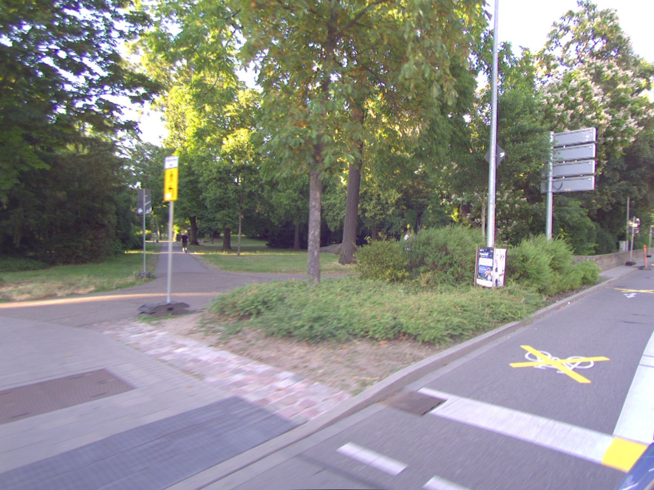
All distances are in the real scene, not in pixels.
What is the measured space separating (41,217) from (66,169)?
8.66 ft

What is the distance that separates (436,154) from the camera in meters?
10.7

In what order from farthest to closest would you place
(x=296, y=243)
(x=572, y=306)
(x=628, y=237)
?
(x=296, y=243) → (x=628, y=237) → (x=572, y=306)

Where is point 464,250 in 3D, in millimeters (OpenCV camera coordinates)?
(3410, 135, 9930)

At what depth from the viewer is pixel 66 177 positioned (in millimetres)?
17410

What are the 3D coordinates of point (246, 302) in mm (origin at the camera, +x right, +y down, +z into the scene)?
(-1324, 919, 6798)

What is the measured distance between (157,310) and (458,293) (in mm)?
5778

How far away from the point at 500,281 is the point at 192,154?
31.6 metres

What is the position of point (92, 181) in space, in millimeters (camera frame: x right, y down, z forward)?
(-9819, -2556, 17325)

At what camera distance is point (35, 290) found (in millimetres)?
10411

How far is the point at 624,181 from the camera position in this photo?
23.9 m

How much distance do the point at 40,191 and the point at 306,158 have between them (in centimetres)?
1777

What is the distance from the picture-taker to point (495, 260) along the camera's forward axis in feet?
29.3

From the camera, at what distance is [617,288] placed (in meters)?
12.8

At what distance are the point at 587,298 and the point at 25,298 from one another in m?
13.9

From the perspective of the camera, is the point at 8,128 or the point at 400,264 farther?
the point at 8,128

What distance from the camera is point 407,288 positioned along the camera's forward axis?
30.8 ft

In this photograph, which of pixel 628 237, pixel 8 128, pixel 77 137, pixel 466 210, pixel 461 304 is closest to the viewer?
pixel 461 304

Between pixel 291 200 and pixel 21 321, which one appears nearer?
pixel 21 321

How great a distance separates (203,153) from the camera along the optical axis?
3546cm

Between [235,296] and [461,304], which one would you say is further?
[235,296]

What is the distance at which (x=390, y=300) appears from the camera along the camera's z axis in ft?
21.2

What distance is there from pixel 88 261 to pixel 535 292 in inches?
749
